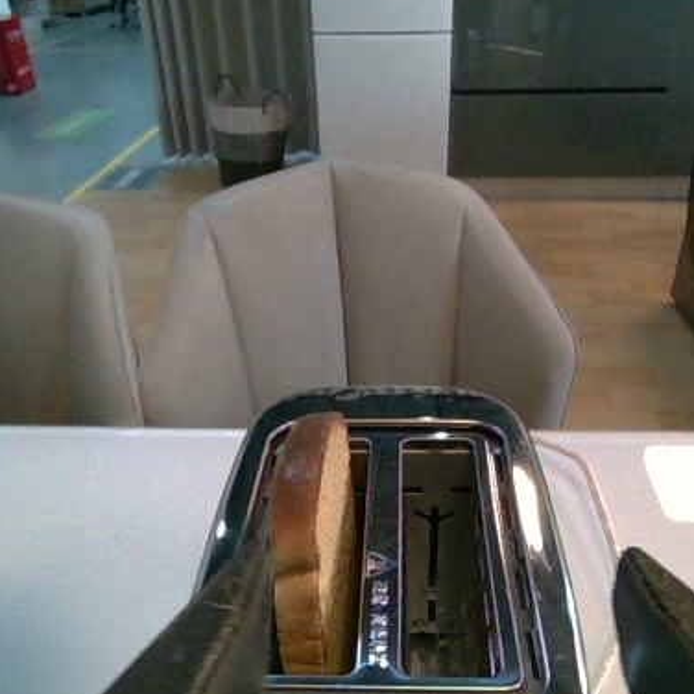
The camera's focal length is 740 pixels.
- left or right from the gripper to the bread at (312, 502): Left
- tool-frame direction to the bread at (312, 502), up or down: Down
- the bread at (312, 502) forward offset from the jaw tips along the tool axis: 14.1 centimetres
